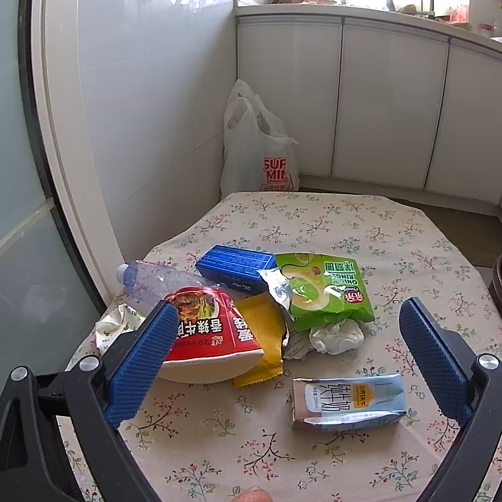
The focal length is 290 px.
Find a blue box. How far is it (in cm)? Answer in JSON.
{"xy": [234, 264], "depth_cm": 40.3}
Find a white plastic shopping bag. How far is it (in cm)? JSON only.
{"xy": [257, 150], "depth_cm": 95.8}
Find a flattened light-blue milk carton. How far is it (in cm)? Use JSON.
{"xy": [348, 402], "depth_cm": 25.4}
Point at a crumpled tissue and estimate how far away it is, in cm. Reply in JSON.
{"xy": [334, 336], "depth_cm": 31.8}
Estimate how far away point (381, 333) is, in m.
0.357
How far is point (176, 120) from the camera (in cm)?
70.3
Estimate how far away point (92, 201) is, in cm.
33.6
